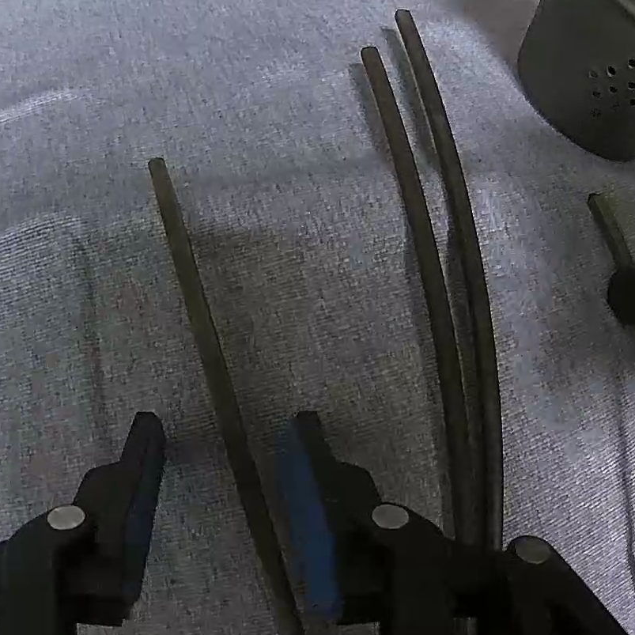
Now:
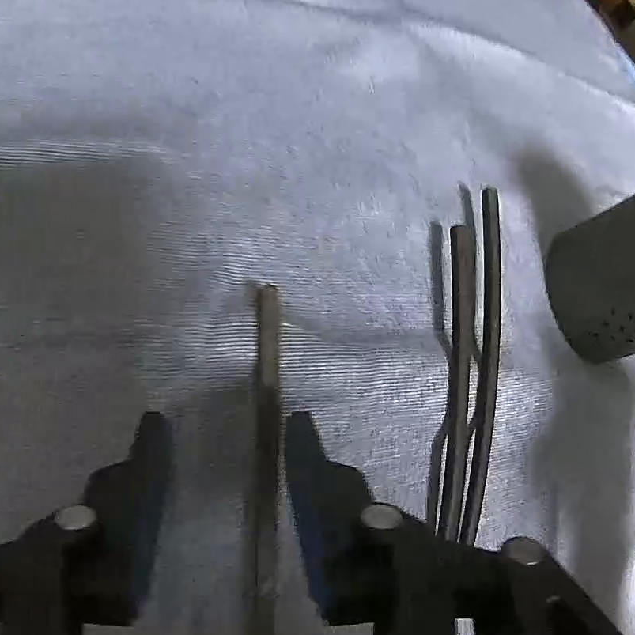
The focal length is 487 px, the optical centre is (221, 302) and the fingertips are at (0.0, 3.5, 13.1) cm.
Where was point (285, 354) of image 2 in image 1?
[184, 206]
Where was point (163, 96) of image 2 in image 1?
[69, 57]
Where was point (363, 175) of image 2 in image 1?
[263, 49]
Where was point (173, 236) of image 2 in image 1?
[81, 149]
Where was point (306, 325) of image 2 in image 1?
[211, 179]
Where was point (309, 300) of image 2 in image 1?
[220, 161]
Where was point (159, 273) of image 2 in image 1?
[70, 179]
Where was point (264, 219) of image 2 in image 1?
[165, 111]
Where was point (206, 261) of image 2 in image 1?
[112, 158]
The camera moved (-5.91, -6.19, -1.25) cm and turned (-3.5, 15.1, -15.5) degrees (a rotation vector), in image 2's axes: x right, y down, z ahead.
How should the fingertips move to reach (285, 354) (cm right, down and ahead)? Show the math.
Same point in image 1: (184, 206)
Lens distortion: small
Without the rotation = (184, 206) rotated by (3.5, -15.1, 15.5) degrees = (83, 144)
Disparity in y = 144 - 354 = -210 px
Pixels from centre = 144 - 302 = -158 px
Depth = (focal length * move down - pixels from centre * move ahead) / disparity = (487 * (-6.19) - (-158) * (-1.25)) / (-210) = (-3014.53 - 197.5) / (-210) = -3212.03 / (-210) = 15.3 cm
Right of the camera = (x - centre x) * depth / focal length = (285 - 221) * 15.3 / 487 = 2.0 cm
Down from the camera = (y - centre y) * depth / focal length = (354 - 302) * 15.3 / 487 = 1.6 cm
Offset = (right, down, depth) - fingertips = (2.0, 1.6, 15.3) - (0.0, 3.5, 13.1) = (2.0, -1.9, 2.2) cm
If I closed now, would that point be between the fingertips? no
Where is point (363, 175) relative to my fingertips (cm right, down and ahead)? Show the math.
Same point in image 1: (263, 49)
Lens distortion: too large to triangulate
Estimated depth: about 19.1 cm
Right of the camera: about 5.9 cm
Down from the camera: about -5.3 cm
Offset = (right, down, depth) - fingertips = (5.9, -5.3, 19.1) - (0.0, 3.5, 13.1) = (5.9, -8.8, 6.0) cm
If I closed now, would that point be between the fingertips? no
